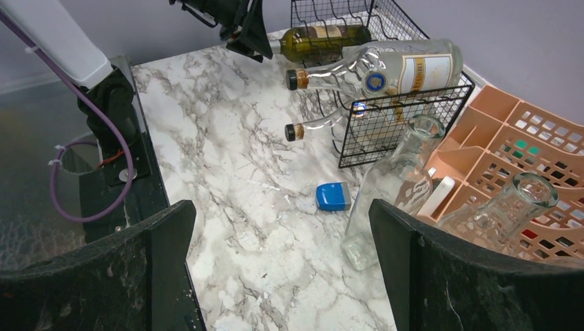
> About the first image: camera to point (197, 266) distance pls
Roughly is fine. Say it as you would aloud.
forty-two centimetres
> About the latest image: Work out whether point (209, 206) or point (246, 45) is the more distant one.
point (246, 45)
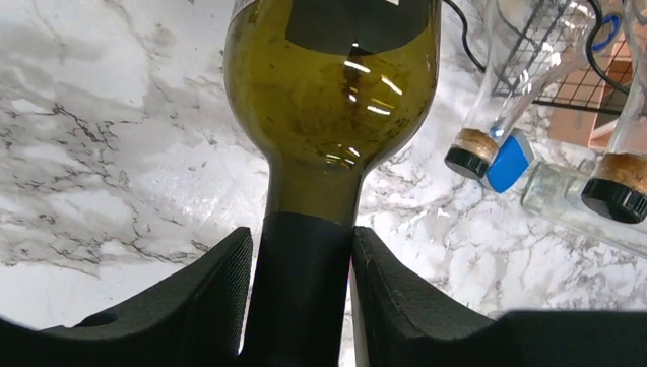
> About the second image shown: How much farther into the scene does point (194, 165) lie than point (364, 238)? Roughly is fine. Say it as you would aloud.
fourteen centimetres
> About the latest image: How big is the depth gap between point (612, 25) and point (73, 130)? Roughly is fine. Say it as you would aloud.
five centimetres
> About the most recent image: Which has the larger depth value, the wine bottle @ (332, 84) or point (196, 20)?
point (196, 20)
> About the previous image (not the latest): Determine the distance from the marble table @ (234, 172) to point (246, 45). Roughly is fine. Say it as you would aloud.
twenty-six centimetres
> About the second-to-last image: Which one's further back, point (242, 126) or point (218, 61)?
point (218, 61)
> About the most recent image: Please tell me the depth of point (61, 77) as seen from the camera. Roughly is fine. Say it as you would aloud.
twenty-two centimetres
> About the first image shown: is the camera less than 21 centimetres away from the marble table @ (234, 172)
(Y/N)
N
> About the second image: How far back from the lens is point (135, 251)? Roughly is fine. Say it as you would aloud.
twenty-six centimetres
